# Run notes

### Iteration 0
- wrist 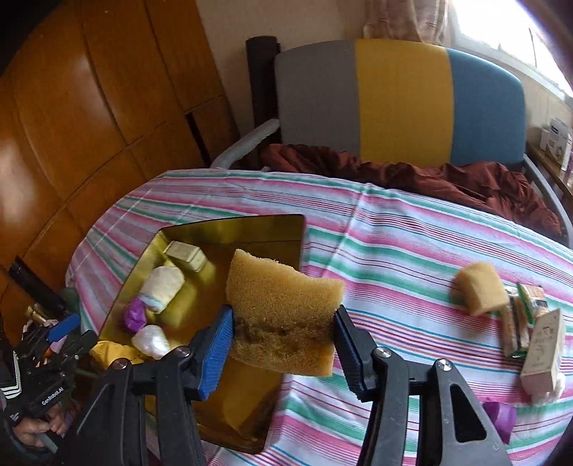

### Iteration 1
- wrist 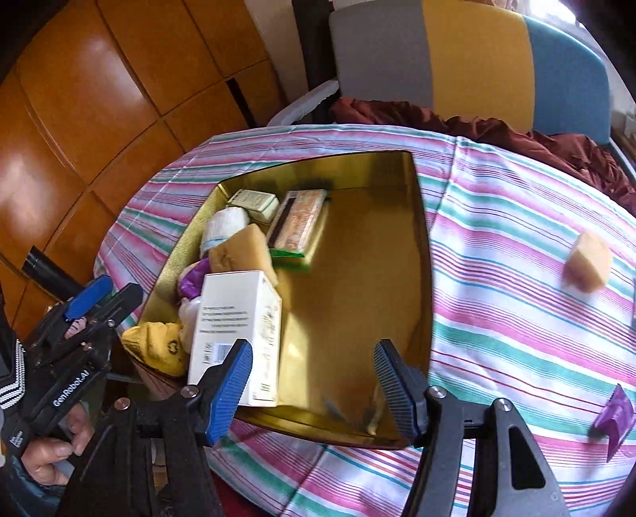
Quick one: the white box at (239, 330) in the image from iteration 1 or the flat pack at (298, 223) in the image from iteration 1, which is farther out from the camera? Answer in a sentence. The flat pack is deeper.
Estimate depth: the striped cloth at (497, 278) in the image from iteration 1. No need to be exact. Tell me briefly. Approximately 7 in.
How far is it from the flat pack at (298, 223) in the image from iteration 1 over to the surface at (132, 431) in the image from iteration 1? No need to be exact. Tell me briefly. Roughly 10 in.
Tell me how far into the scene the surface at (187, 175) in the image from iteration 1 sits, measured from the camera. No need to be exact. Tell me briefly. Roughly 21 in.
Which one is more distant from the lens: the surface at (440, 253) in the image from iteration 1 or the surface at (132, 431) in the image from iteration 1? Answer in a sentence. The surface at (440, 253) in the image from iteration 1 is more distant.
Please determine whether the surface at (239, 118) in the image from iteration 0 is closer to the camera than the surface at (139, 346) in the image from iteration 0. no
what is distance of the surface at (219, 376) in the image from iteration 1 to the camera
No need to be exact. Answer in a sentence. I'd say 3 in.
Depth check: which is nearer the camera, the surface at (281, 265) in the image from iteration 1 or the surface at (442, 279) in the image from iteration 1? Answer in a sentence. The nearer one is the surface at (442, 279) in the image from iteration 1.
